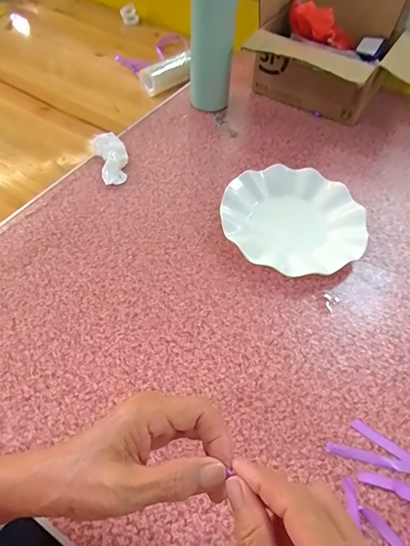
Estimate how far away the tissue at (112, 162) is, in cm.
56.2
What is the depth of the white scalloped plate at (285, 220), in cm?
50.3
